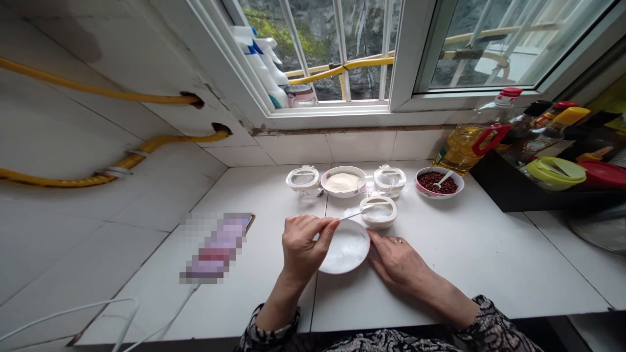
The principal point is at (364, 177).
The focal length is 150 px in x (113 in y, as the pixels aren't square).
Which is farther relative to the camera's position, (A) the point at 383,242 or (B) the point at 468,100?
(B) the point at 468,100

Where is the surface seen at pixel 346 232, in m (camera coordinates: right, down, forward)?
(-0.042, 0.172, 0.360)

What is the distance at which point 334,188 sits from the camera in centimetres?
40.6

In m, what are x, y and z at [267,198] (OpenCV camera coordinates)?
(-0.284, 0.084, 0.449)

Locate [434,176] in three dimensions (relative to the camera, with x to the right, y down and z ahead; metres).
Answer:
(0.191, 0.000, 0.417)

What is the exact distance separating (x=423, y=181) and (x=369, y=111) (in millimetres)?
288

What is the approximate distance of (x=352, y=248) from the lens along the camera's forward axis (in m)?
0.305

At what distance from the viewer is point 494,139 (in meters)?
0.340

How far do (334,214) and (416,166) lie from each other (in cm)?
33.0

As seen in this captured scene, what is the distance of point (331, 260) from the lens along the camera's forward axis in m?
0.291

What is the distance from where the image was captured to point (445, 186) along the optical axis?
0.395 m

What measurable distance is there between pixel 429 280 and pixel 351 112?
1.615 ft

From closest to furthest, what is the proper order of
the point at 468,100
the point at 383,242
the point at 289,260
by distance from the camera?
1. the point at 289,260
2. the point at 383,242
3. the point at 468,100

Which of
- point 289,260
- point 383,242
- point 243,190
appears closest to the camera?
point 289,260

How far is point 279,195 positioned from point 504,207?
2.028 ft

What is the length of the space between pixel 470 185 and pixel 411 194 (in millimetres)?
192

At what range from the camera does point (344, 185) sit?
0.404 metres

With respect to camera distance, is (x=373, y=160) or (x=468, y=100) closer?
(x=468, y=100)

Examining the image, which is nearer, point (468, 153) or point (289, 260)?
point (289, 260)

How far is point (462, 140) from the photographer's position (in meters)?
0.378

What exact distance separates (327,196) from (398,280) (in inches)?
11.16

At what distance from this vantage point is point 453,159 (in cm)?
44.0

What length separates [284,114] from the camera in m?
0.417
